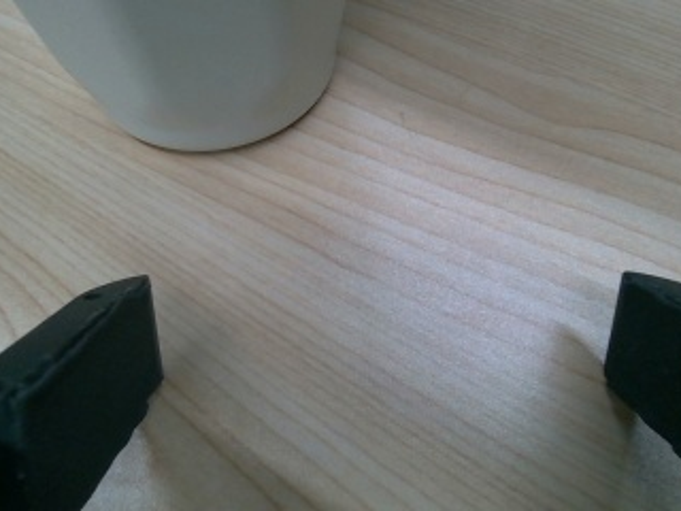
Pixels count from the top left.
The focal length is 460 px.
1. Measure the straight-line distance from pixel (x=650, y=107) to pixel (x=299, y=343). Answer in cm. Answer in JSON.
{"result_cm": 11.8}
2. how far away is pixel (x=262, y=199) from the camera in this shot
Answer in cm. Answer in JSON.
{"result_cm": 11.5}
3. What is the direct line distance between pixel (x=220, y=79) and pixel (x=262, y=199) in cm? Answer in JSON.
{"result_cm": 3.0}
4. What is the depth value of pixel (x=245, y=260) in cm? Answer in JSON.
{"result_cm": 10.8}
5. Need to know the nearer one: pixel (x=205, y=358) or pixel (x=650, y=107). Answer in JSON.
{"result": "pixel (x=205, y=358)"}
